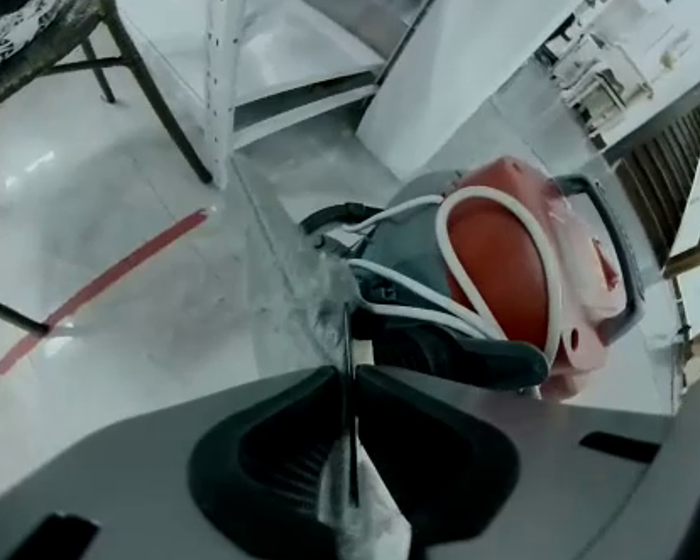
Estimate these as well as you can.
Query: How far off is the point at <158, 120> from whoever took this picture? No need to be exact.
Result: 433 mm.
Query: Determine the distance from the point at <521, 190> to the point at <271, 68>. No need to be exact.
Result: 531 mm.
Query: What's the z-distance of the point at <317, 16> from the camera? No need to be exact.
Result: 537 mm.
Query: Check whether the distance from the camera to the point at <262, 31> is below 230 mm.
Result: No.
